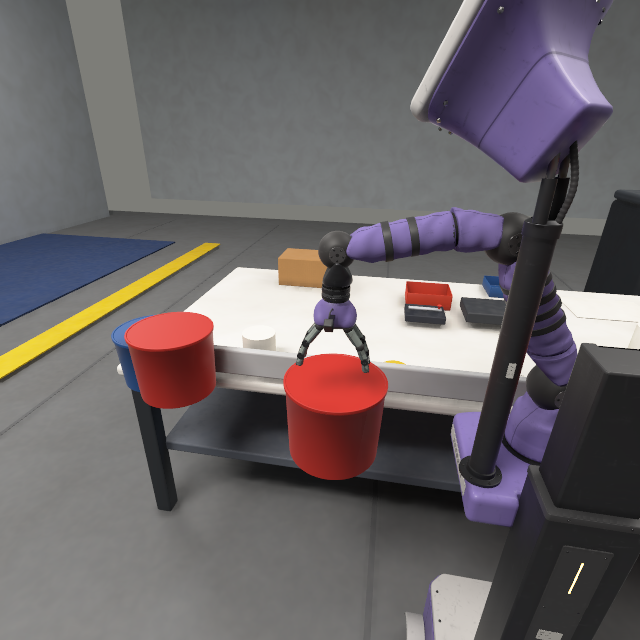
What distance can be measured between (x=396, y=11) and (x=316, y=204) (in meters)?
4.09

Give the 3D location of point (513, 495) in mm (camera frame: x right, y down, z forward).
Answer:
(404, 367, 824)

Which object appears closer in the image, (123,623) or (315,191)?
(123,623)

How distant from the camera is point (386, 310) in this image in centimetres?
195.1

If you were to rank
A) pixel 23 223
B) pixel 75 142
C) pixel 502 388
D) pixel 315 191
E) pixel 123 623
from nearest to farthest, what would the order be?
1. pixel 502 388
2. pixel 123 623
3. pixel 23 223
4. pixel 75 142
5. pixel 315 191

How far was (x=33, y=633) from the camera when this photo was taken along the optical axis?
134.7cm

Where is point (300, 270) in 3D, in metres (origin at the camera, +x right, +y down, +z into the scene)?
(-0.109, -0.276, 2.194)

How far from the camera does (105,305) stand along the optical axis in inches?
150.08

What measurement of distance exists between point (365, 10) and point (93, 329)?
8.22 metres

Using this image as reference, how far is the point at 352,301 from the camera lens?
2050mm

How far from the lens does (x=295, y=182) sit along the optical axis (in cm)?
950.4

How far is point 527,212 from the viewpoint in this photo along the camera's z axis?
350.46 inches

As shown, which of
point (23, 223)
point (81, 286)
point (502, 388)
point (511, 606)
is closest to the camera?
point (502, 388)

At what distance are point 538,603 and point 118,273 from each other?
16.605 feet

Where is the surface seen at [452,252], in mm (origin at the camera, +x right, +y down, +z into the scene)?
(1996, -1017, 5935)

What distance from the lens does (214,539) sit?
65.77 inches

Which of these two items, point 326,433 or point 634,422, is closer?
point 634,422

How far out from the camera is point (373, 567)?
1568mm

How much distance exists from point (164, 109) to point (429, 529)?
10479mm

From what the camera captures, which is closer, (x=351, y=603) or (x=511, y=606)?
(x=511, y=606)

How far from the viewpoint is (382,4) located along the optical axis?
779.6 centimetres

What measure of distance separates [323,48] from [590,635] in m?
9.81

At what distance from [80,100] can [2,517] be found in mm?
7684
